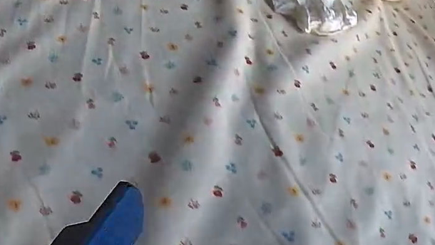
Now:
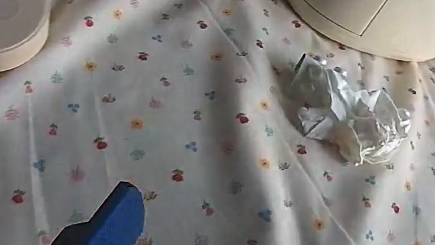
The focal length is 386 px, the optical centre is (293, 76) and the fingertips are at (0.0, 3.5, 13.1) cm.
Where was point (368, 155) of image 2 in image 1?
[317, 28]
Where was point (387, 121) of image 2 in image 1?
[335, 11]
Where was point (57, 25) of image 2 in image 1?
out of view
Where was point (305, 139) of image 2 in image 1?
[273, 12]
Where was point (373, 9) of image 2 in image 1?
out of view
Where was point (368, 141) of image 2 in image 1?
[316, 17]
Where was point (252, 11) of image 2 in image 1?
out of view
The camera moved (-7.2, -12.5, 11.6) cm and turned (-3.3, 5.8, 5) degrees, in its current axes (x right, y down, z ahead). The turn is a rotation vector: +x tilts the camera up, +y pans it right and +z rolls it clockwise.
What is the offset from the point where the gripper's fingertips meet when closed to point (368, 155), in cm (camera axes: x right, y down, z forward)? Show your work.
Match in image 1: (317, 28)
Lens distortion: small
With the camera's turn undone = (317, 28) rotated by (3.3, -5.8, -5) degrees = (273, 5)
Shift in y = 5 − 155 = -150 px
Pixels from centre = 5 − 76 = -71 px
Depth = (focal length × move down − pixels from centre × move ahead) / shift = (386 × (-12.5) − (-71) × 11.6) / (-150) = (-4825 − (-823.6)) / (-150) = -4001.4 / (-150) = 26.7 cm
Right of the camera ≈ 5.4 cm
Down from the camera ≈ 5.6 cm
From the fingertips = (right, down, depth) − fingertips = (5.4, 5.6, 26.7) − (0.0, 3.5, 13.1) = (5.4, 2.1, 13.6) cm
Would closing now pinch that exact spot? no
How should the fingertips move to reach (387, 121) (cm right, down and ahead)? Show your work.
Match in image 1: (335, 11)
Lens distortion: small
With the camera's turn undone = (335, 11) rotated by (3.3, -5.8, -5) degrees = (289, -13)
Shift in y = -13 − 121 = -134 px
Pixels from centre = -13 − 76 = -89 px
Depth = (focal length × move down − pixels from centre × move ahead) / shift = (386 × (-12.5) − (-89) × 11.6) / (-134) = (-4825 − (-1032.4)) / (-134) = -3792.6 / (-134) = 28.3 cm
Right of the camera ≈ 7.1 cm
Down from the camera ≈ 3.4 cm
From the fingertips = (right, down, depth) − fingertips = (7.1, 3.4, 28.3) − (0.0, 3.5, 13.1) = (7.1, -0.1, 15.2) cm
Would closing now pinch that exact spot? no
